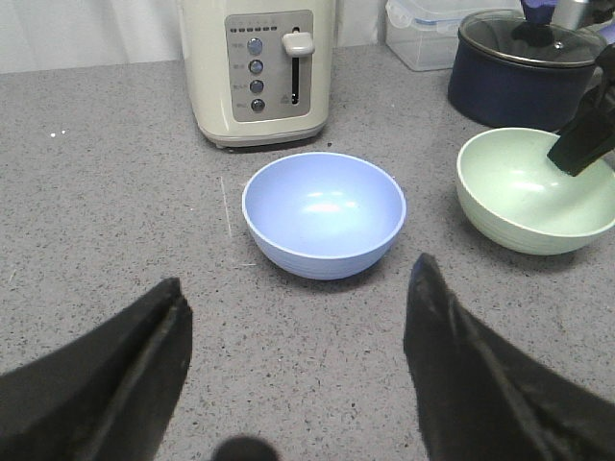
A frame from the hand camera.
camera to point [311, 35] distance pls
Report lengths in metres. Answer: The camera is 0.450 metres from point [311, 35].
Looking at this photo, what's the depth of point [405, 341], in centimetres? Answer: Close to 11.5 centimetres.
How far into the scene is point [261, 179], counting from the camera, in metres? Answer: It's about 0.409 metres away.
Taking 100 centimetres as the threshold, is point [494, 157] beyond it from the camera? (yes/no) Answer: No
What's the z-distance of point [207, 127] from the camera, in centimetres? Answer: Approximately 50.6 centimetres.
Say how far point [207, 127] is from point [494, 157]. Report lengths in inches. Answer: It's about 11.6 inches.
